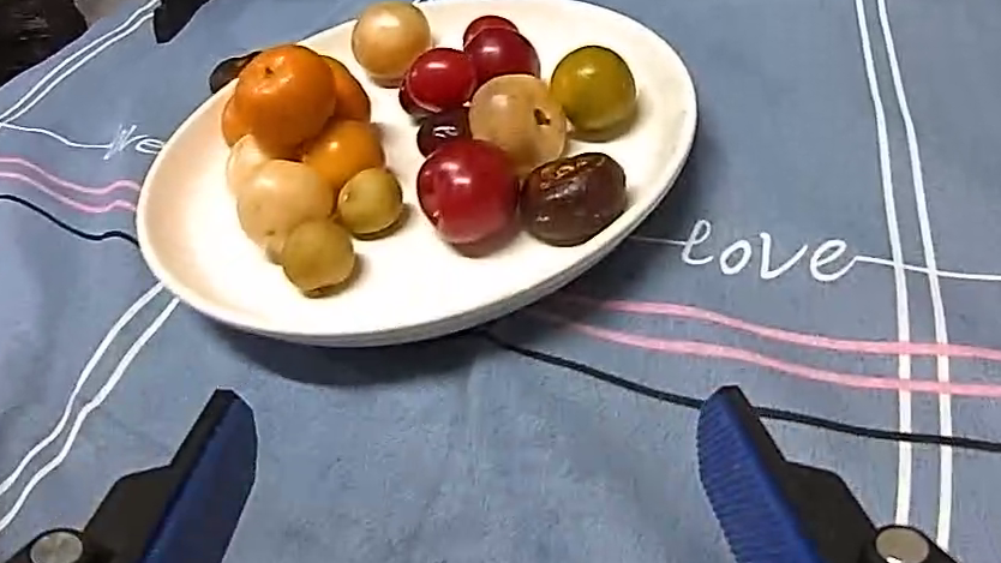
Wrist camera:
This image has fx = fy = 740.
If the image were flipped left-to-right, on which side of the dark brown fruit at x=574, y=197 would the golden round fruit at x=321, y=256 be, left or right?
right
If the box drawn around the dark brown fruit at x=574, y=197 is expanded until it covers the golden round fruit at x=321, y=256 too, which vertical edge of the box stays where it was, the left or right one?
right
